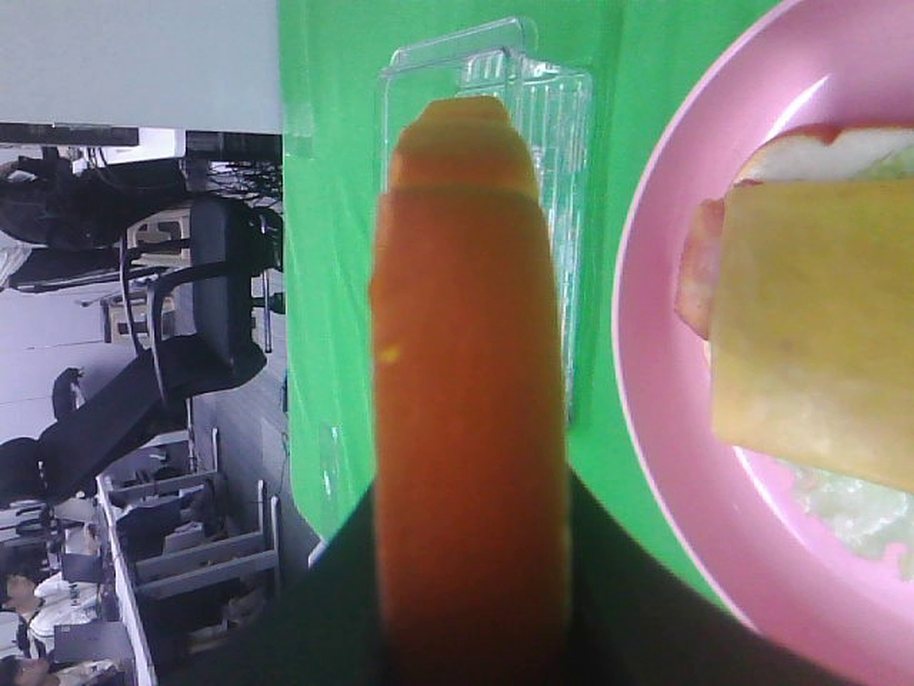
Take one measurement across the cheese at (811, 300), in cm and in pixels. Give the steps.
Physical size ≈ 8.1 cm
Edges: (811, 182), (811, 465)
Apparent size = 465 - 182 = 283 px
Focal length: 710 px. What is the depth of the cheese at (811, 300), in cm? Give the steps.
Depth = focal length × physical size / apparent size = 710 × 8.1 / 283 = 20.3 cm
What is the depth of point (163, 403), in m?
1.902
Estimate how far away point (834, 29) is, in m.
0.210
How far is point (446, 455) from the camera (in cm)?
6.7
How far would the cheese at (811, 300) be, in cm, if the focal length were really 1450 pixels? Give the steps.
Depth = focal length × physical size / apparent size = 1450 × 8.1 / 283 = 41.5 cm
